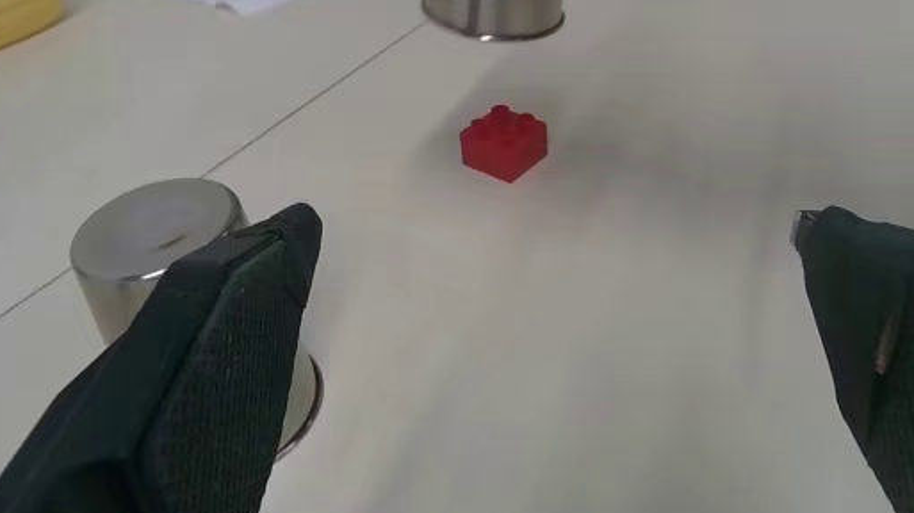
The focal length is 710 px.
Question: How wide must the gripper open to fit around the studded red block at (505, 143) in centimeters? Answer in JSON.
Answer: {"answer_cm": 4.2}

